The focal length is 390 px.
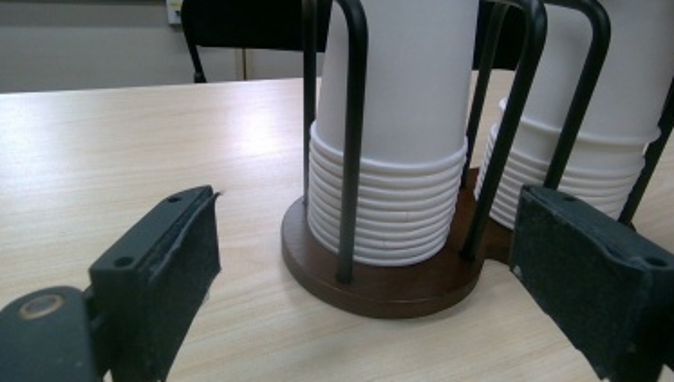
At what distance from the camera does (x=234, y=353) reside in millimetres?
155

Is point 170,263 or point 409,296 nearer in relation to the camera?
point 170,263

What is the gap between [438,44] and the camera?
14.5cm

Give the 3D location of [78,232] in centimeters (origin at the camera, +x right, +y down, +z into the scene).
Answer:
(-14.4, 2.3, 21.3)

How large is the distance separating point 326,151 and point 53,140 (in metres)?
0.271

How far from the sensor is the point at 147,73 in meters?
1.404

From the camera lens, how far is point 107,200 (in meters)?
0.243

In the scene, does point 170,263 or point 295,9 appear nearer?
point 170,263

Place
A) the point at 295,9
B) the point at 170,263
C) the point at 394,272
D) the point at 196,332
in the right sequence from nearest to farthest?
1. the point at 170,263
2. the point at 196,332
3. the point at 394,272
4. the point at 295,9

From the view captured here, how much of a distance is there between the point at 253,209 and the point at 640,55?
8.22 inches

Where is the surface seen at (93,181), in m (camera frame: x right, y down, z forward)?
(-0.166, -0.006, 0.261)

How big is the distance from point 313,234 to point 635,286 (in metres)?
0.153

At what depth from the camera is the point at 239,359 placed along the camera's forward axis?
0.153m

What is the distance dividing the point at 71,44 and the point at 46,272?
4.659 ft

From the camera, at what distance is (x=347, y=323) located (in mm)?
172

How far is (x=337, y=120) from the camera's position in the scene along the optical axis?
6.58 inches

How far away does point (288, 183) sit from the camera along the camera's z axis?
0.276 meters

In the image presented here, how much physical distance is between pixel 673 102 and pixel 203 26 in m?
0.960

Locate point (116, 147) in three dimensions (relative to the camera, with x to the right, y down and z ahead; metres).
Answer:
(-0.178, -0.035, 0.309)

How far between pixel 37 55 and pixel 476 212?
156.3 cm

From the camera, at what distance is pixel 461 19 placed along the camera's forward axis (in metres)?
0.146

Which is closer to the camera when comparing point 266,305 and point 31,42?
point 266,305

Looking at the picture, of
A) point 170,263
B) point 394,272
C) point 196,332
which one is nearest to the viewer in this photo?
point 170,263
